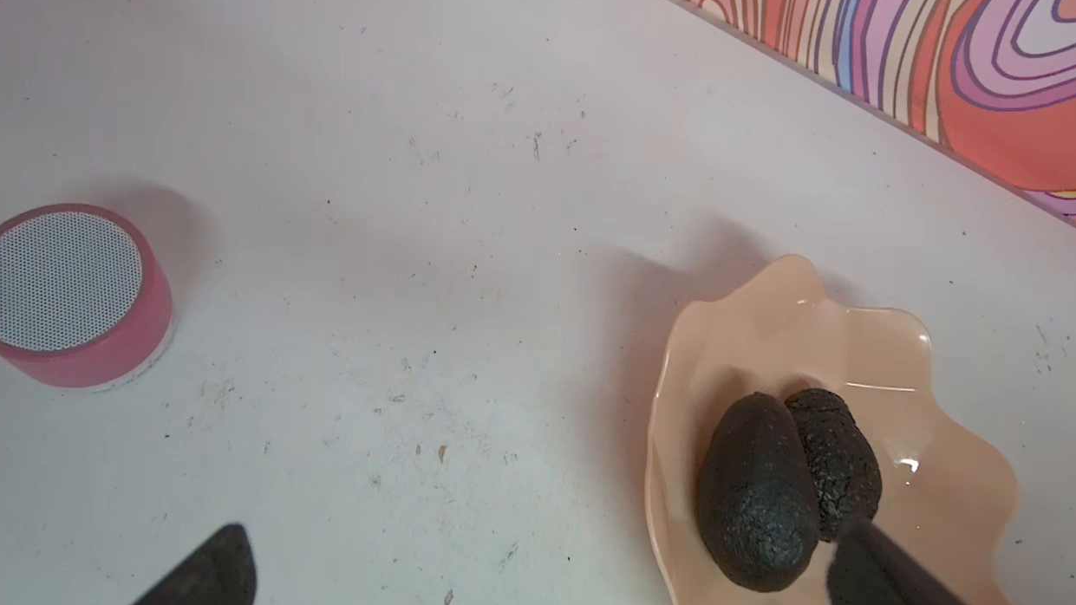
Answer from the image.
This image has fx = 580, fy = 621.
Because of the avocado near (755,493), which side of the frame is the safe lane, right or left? left
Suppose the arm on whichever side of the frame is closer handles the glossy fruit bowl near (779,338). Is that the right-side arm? yes
